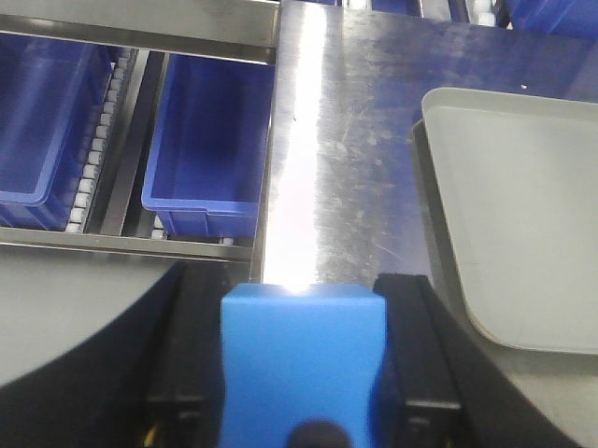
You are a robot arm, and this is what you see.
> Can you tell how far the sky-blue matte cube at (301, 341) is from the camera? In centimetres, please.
8.7 cm
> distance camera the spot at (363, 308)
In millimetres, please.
90 mm
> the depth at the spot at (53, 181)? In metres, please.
0.868 m
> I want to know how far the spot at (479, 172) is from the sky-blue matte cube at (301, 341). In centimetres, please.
32.6 cm
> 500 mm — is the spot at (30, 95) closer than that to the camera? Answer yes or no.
no
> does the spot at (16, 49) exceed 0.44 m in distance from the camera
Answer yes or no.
yes
